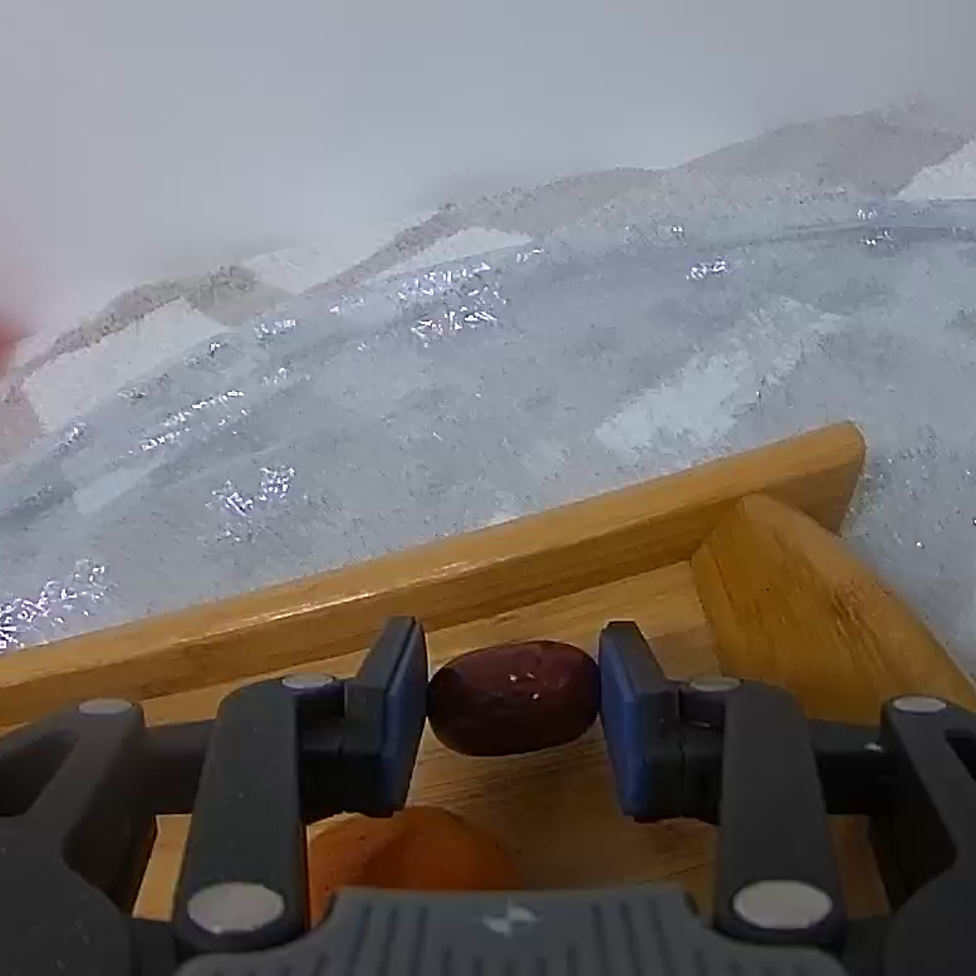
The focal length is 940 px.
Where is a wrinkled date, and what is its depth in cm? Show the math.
Position in the image: (513, 697)
Edges: (505, 644), (521, 751)
Size in pixels = √((521 − 505)² + (751 − 644)²) = 108 px
True size ≈ 1.6 cm
Depth = focal length × true size / size in pixels = 940 × 1.6 / 108 = 13.9 cm
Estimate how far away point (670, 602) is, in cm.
19.7
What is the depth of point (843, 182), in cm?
36.6
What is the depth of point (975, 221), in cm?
30.4
